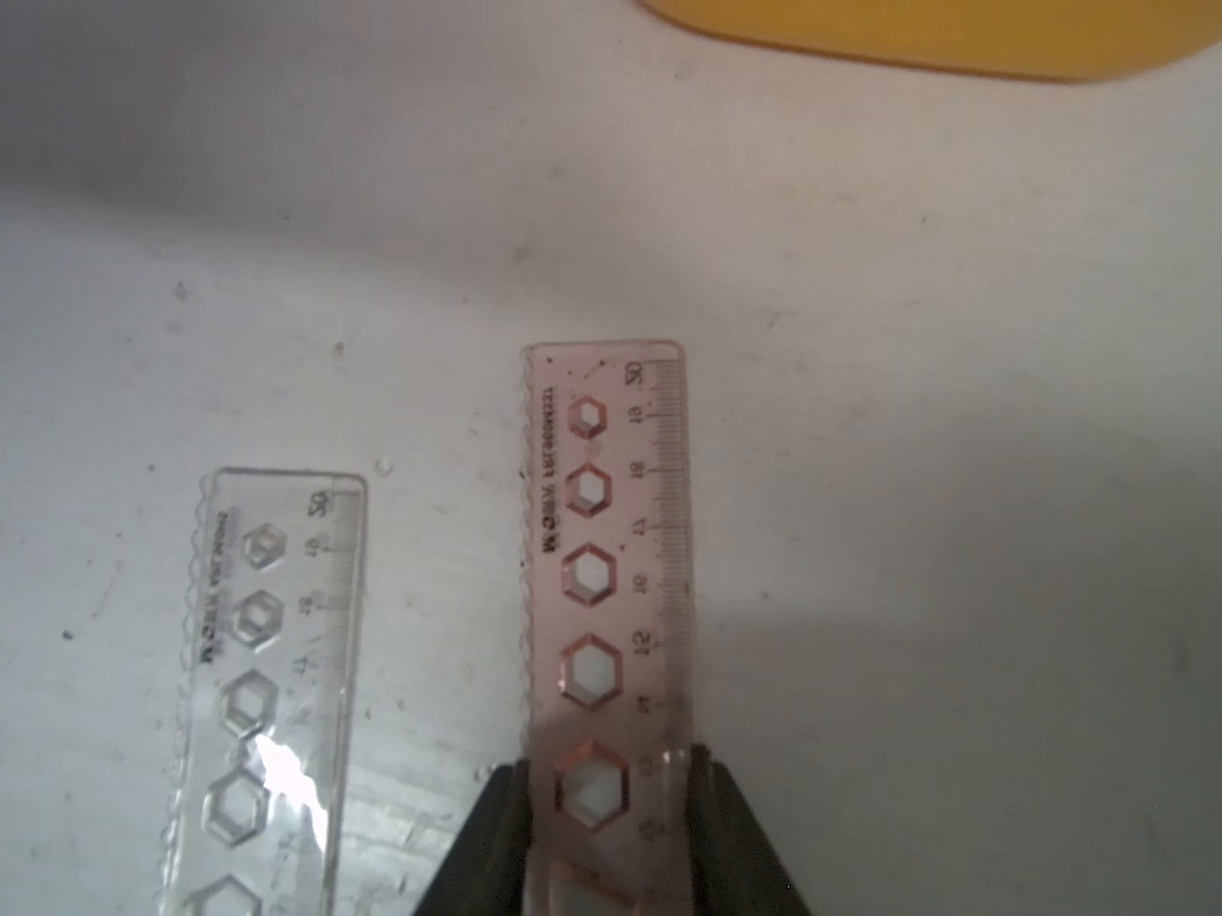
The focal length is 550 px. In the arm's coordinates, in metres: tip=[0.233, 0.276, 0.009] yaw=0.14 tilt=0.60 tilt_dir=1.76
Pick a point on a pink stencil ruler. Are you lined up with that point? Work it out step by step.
Pink stencil ruler: at (605, 546)
Where the gripper would land if it went straight down: (604, 792)
Offset right in the picture ≈ 0.000 m
Offset up in the picture ≈ 0.039 m
Picture right, in the arm's axes = (cos(yaw), sin(yaw)) = (cos(0.14), sin(0.14)) = (0.990, 0.140)
Picture up, in the arm's axes = (-sin(yaw), cos(yaw)) = (-0.140, 0.990)
Move = offset right × picture right + offset up × picture up = 0.000 × (0.990, 0.140) + 0.039 × (-0.140, 0.990) = (-0.005, 0.039) m
Goal = tip + move = (0.233, 0.276) + (-0.005, 0.039) = (0.228, 0.315) m
Distance to move = √((-0.005)² + 0.039²) = 0.039 m
Lined up (within 0.02 m)? 0.039 ≥ 0.02, so no
